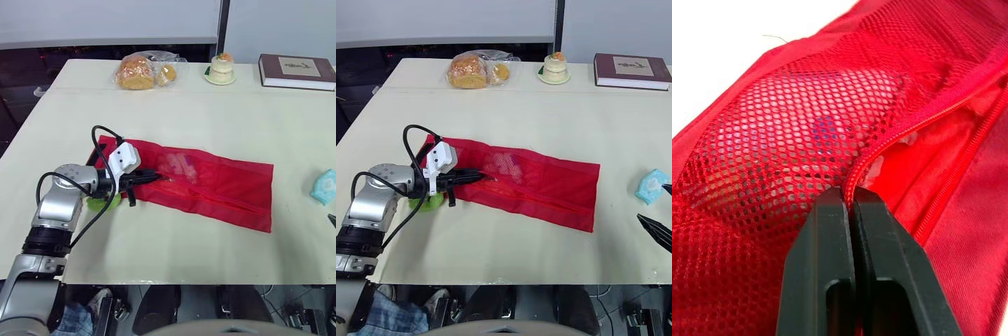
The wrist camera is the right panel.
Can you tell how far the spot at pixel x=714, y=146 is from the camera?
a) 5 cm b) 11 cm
b
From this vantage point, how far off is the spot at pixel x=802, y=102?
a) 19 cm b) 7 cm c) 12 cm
c
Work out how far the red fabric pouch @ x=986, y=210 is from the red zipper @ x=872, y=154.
5 cm
